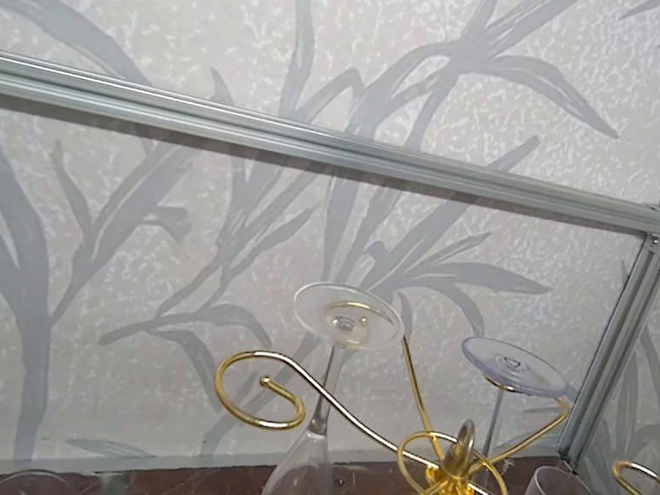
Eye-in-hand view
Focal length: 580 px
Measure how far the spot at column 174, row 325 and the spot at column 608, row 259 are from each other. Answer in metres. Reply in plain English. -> Taking depth into account, the spot at column 174, row 325 and the spot at column 608, row 259 are 0.640 metres apart.
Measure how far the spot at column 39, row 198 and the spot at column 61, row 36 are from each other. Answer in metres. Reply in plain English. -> Taking depth into account, the spot at column 39, row 198 and the spot at column 61, row 36 are 0.148 metres apart.
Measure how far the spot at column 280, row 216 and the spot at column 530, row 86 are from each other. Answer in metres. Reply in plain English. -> Taking depth into account, the spot at column 280, row 216 and the spot at column 530, row 86 are 0.348 metres apart.
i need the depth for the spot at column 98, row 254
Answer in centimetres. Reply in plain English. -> The z-distance from the camera to the spot at column 98, row 254 is 61.0 centimetres.
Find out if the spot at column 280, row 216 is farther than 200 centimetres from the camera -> No
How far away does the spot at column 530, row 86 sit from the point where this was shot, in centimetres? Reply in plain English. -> The spot at column 530, row 86 is at a depth of 70.7 centimetres.
